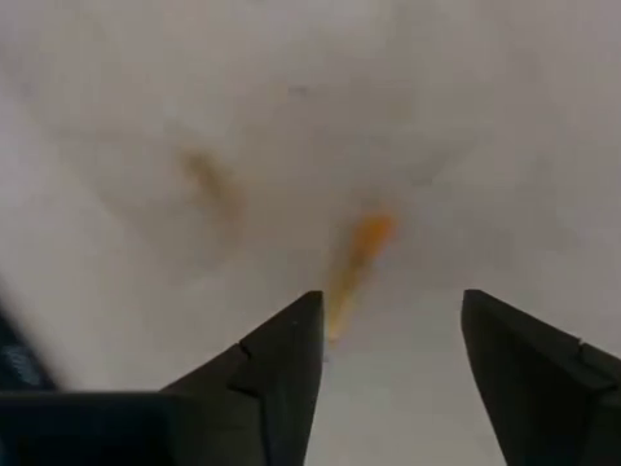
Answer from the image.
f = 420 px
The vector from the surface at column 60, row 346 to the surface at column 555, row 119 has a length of 5.5 in.
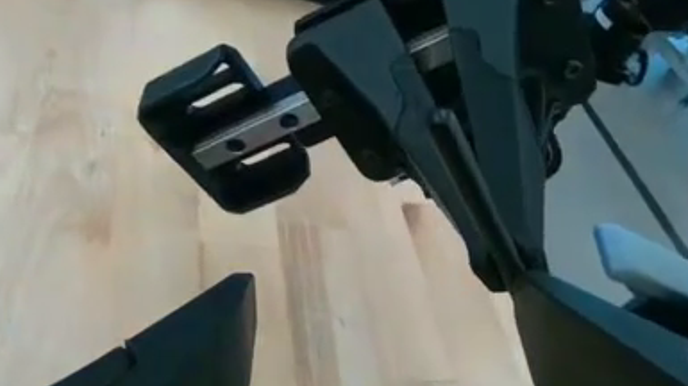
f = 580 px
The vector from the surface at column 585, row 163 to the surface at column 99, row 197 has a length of 89.7 in.
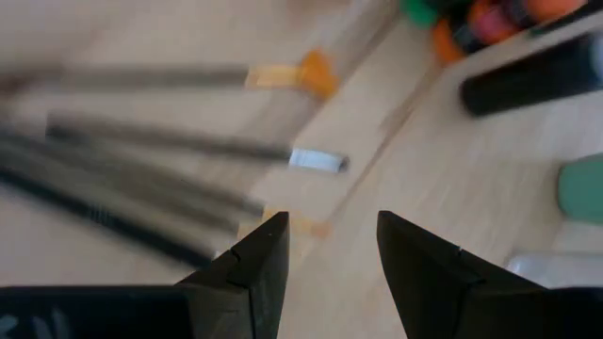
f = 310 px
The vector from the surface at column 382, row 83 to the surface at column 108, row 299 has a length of 7.4 in.
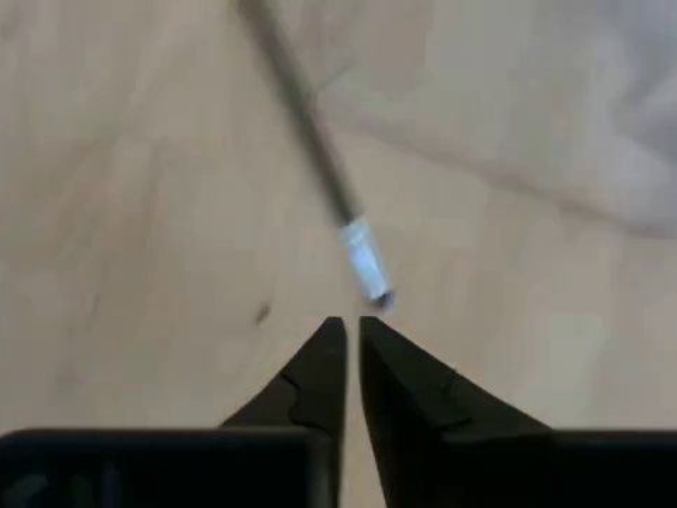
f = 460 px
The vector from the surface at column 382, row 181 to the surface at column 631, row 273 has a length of 5.8 in.
